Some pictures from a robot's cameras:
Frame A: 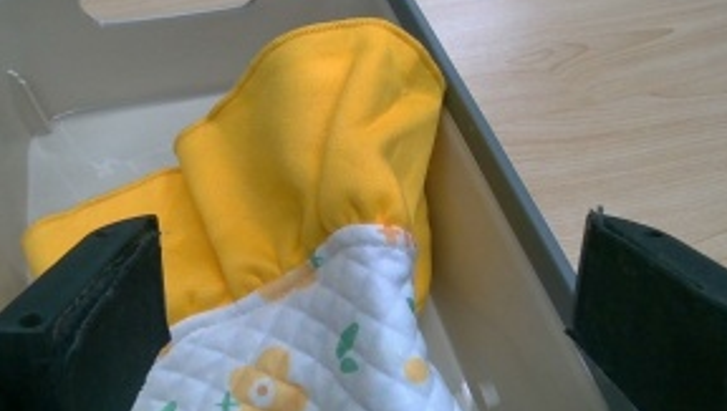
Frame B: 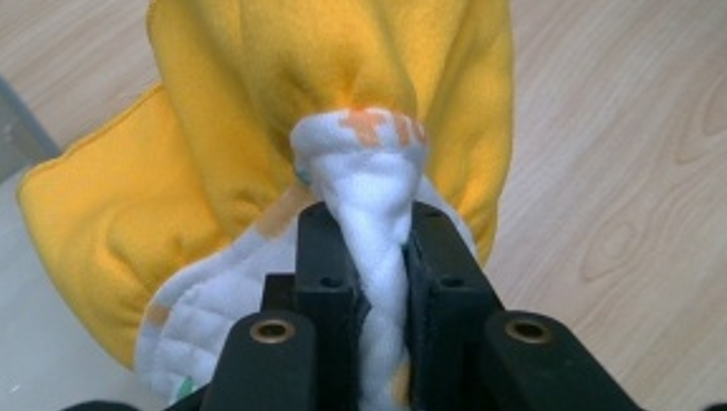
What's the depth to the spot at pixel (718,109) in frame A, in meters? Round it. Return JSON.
{"answer_m": 0.36}
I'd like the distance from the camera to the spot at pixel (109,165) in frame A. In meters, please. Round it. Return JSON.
{"answer_m": 0.27}
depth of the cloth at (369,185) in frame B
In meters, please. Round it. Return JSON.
{"answer_m": 0.09}
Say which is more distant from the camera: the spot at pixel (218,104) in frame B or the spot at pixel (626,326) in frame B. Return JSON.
{"answer": "spot at pixel (626,326) in frame B"}
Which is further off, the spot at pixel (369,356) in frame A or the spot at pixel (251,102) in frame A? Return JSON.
{"answer": "spot at pixel (251,102) in frame A"}
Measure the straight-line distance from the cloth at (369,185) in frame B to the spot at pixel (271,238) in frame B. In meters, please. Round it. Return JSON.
{"answer_m": 0.04}
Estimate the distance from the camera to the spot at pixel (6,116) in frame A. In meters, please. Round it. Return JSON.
{"answer_m": 0.25}
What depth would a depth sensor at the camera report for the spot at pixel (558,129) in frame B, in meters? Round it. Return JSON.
{"answer_m": 0.34}
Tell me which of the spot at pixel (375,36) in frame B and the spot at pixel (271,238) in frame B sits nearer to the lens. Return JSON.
{"answer": "spot at pixel (375,36) in frame B"}
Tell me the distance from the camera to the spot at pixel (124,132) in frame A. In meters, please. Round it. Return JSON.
{"answer_m": 0.28}
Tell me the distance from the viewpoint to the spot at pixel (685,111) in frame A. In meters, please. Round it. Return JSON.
{"answer_m": 0.35}
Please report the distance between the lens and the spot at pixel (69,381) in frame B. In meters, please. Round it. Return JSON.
{"answer_m": 0.27}
